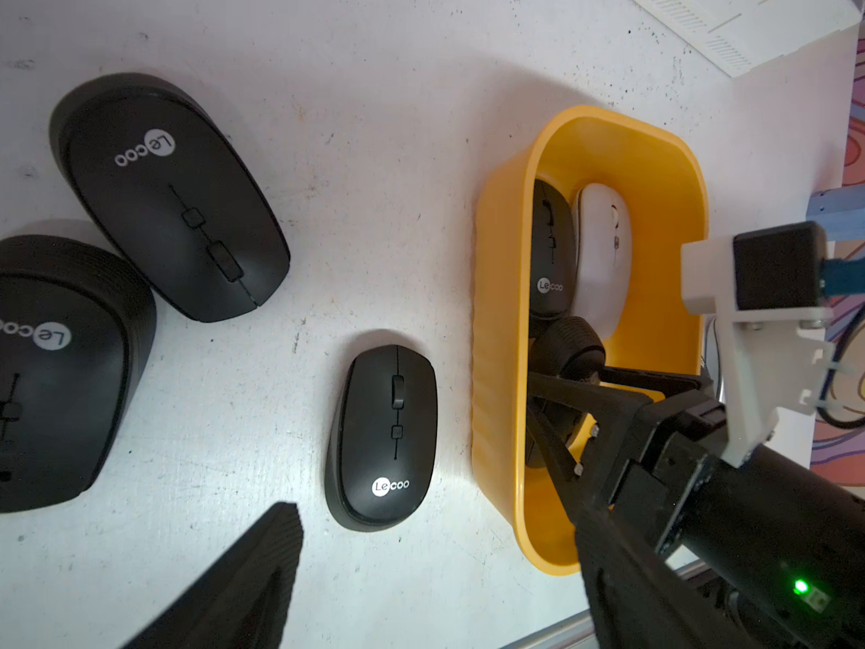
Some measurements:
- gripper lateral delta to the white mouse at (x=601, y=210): Right 11.8 cm.
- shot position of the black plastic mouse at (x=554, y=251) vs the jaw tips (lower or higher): Higher.
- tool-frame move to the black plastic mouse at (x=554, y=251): Right 7.6 cm, up 2.1 cm, forward 16.0 cm.
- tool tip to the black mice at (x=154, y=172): 15.3 cm.
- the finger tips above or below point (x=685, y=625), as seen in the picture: Above.
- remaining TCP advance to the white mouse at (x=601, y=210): 19.8 cm.
